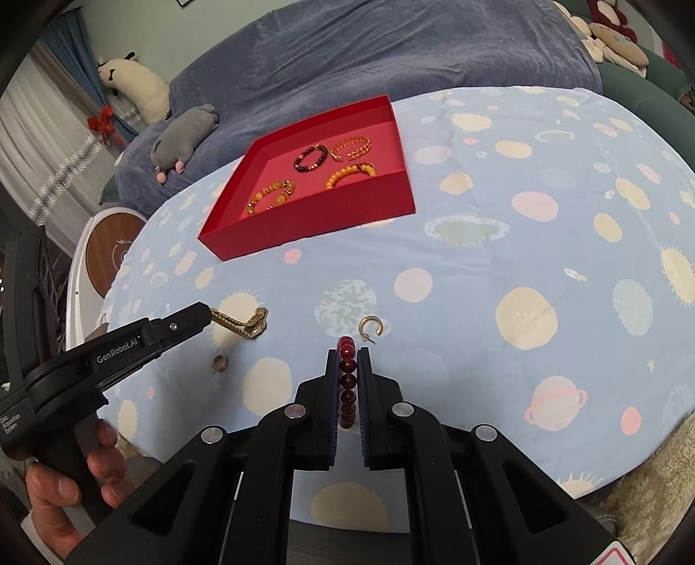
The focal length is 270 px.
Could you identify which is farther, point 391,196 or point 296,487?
point 391,196

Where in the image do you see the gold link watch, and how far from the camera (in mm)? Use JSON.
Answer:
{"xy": [243, 327], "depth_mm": 228}

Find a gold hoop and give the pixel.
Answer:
(370, 328)

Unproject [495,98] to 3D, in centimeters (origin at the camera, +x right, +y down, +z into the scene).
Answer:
(25.4, -33.5, 32.3)

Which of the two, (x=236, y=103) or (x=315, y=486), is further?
(x=236, y=103)

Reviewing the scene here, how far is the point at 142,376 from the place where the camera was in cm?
26.6

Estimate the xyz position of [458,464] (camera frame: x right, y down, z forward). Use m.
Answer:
(0.033, 0.052, 0.065)

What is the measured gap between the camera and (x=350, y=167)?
305mm

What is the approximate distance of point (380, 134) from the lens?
1.137 feet

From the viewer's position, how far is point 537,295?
158 millimetres

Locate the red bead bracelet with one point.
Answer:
(346, 383)

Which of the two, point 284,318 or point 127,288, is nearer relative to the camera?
point 284,318

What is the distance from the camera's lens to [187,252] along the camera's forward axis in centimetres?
37.2

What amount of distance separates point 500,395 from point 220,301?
27.6 cm

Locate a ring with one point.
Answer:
[220, 363]

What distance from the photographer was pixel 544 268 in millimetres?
165

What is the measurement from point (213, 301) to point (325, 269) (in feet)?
0.464

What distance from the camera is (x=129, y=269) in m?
0.475

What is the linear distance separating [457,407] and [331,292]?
134mm

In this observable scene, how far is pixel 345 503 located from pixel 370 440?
0.360 ft

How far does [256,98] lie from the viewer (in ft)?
3.391
